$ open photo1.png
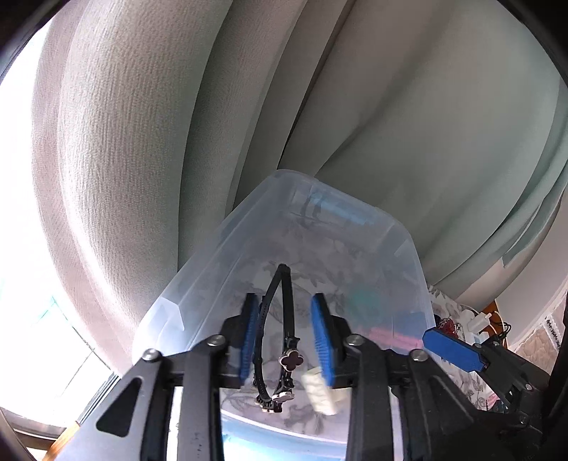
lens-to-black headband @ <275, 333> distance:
26.7 cm
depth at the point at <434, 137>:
26.3 cm
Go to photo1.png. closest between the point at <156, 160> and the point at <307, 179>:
The point at <156, 160>
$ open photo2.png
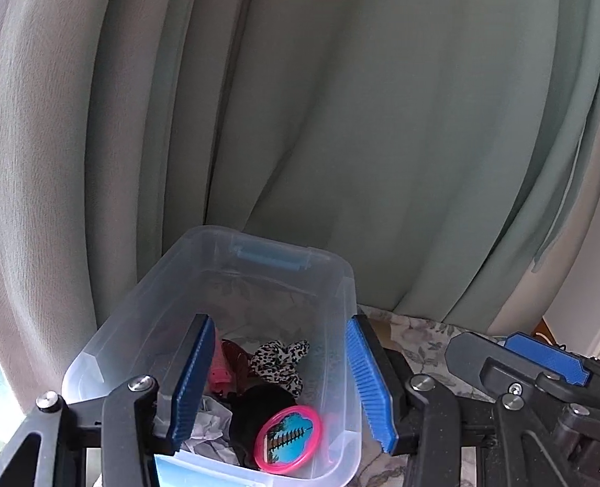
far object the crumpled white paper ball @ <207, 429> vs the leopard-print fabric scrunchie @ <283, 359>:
The leopard-print fabric scrunchie
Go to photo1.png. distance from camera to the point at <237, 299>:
28.2 cm
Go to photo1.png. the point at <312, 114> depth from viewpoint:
31.6 cm
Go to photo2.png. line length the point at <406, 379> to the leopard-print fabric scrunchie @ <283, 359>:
31.5 cm
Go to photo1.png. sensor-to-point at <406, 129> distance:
27.5 cm
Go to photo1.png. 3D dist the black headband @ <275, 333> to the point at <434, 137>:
39.1 cm
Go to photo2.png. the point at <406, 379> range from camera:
7.9 cm
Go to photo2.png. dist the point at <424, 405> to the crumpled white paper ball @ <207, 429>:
24.3 cm
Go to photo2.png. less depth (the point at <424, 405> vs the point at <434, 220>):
The point at <424, 405>
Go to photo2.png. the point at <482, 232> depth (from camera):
45.0 cm
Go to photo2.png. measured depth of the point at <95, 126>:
20.0 cm
